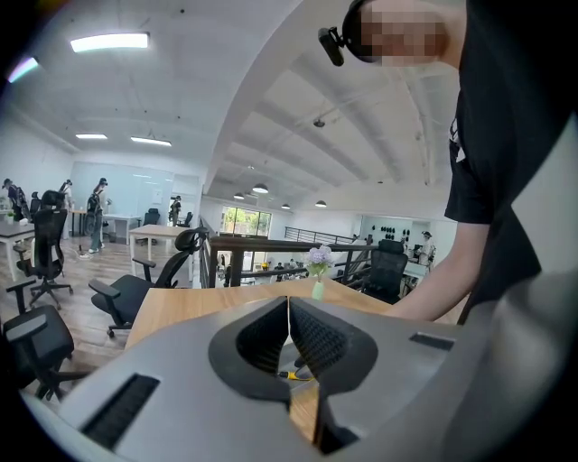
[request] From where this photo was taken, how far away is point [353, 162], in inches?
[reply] 173.1 inches
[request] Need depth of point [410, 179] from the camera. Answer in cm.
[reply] 397.6 centimetres
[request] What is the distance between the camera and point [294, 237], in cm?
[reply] 638.9 centimetres
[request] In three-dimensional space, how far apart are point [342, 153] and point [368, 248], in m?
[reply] 3.682 metres
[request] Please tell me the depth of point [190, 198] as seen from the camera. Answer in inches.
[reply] 166.9 inches
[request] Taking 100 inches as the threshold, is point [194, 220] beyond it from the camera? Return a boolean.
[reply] true
